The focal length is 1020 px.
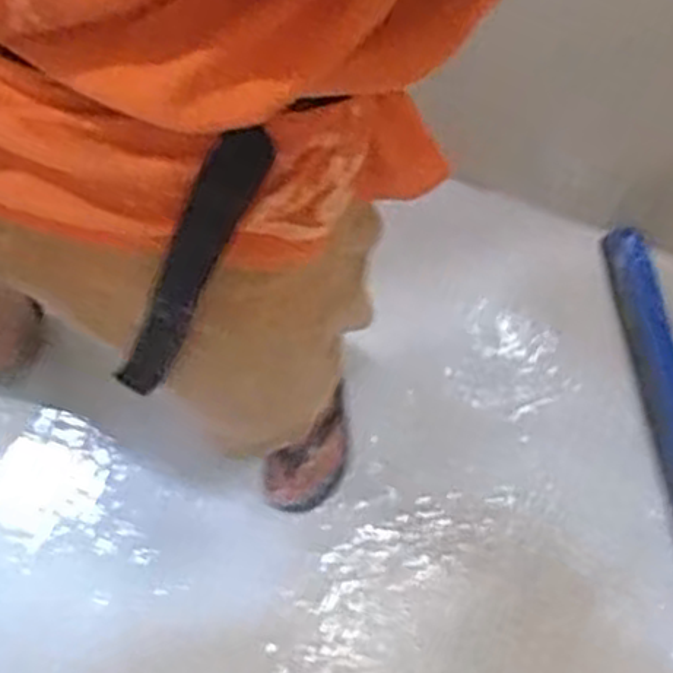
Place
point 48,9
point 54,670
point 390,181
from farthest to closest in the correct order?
point 54,670 → point 390,181 → point 48,9

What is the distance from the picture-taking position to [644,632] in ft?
4.132

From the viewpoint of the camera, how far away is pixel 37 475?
130.3 centimetres

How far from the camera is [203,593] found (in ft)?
4.161

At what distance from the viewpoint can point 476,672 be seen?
1263 millimetres

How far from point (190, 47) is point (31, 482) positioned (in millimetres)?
1046

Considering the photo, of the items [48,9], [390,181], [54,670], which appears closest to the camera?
[48,9]

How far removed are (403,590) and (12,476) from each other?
51.7cm

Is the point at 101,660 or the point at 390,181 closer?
the point at 390,181

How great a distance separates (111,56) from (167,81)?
2.0 cm

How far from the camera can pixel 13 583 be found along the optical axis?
4.196 ft

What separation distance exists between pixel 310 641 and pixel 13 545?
0.393m

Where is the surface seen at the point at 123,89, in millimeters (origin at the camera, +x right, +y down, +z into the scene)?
(-74, -86, 360)

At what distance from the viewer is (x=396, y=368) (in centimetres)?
132.7

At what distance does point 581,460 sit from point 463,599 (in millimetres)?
236

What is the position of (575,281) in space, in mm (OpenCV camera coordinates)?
(322, -73, 1361)

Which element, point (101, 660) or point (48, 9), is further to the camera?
point (101, 660)

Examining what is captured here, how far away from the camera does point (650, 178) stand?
4.409 feet

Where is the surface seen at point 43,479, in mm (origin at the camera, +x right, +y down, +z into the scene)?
(-372, 183, 1303)

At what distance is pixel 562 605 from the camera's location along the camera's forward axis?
1.281 meters

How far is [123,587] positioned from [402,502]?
1.201 ft

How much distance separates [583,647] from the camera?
1.268m

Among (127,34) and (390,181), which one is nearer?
(127,34)
